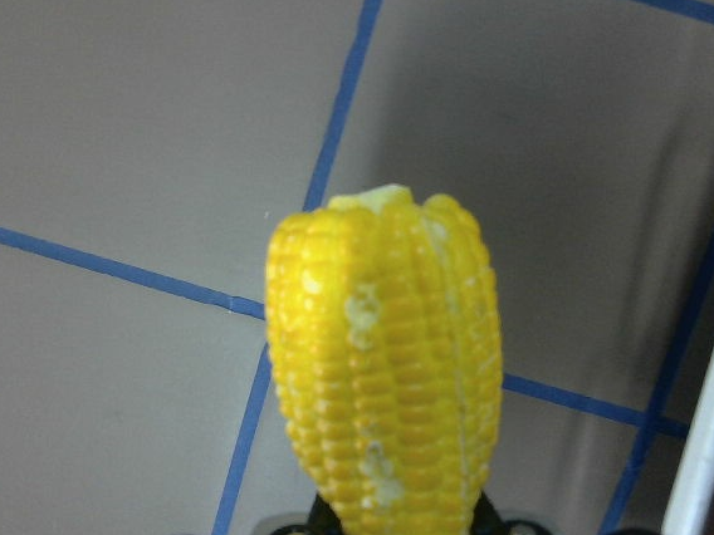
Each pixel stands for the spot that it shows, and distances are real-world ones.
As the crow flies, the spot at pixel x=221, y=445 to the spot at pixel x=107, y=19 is 27.1 centimeters.
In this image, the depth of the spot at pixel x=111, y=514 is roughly 38.4 centimeters.
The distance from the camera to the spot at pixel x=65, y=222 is 36.0 centimeters.
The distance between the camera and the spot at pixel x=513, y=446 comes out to 37.2 centimeters.
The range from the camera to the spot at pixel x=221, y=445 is 37.6 centimeters.
